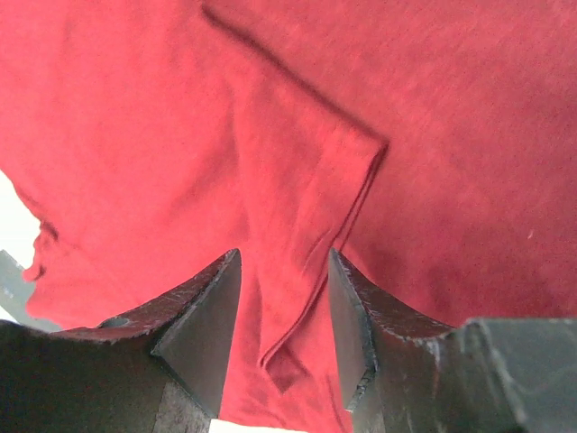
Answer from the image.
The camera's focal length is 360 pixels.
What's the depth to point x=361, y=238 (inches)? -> 6.8 in
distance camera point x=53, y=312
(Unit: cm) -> 34.2 cm
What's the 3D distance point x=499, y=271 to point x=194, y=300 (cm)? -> 12.9 cm
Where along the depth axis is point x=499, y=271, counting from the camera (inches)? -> 6.0 in
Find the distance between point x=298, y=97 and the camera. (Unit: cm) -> 15.4 cm
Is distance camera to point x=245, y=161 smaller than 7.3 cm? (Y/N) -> N
